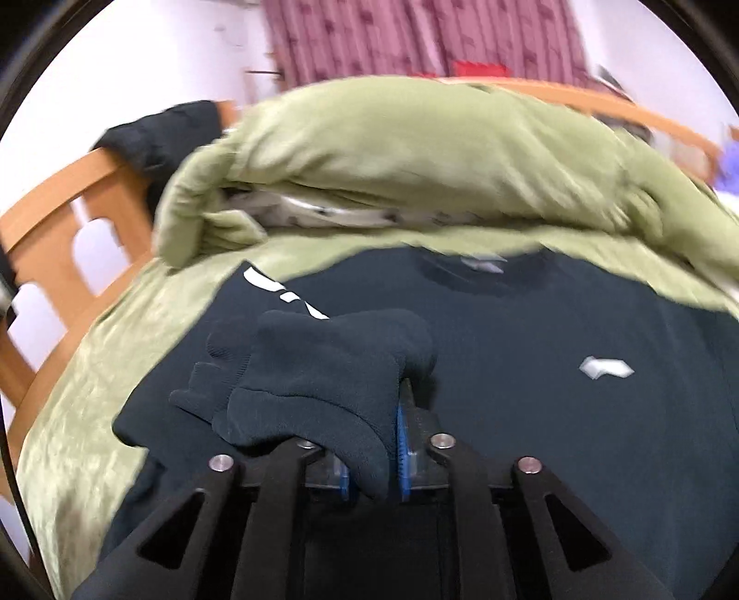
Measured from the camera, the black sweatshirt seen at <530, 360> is 7.9 inches away.
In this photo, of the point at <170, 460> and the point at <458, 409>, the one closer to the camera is the point at <170, 460>.
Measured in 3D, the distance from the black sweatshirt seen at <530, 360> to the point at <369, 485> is 7.1 inches.
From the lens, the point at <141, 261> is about 21.6 inches away.
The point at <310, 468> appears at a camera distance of 2.7 inches.
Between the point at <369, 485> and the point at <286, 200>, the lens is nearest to the point at <369, 485>.
